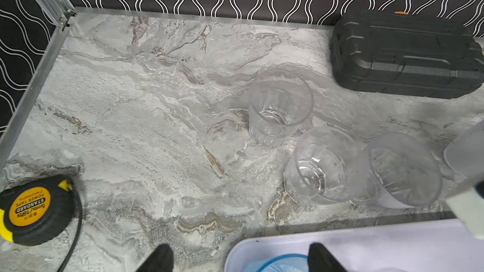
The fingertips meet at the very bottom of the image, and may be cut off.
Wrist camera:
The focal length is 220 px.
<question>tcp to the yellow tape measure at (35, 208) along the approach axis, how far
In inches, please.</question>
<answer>5 inches</answer>
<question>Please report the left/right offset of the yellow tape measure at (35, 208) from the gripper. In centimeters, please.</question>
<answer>Left by 23 centimeters</answer>
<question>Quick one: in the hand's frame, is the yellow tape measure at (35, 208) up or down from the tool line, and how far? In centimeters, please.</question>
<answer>Down by 10 centimeters</answer>
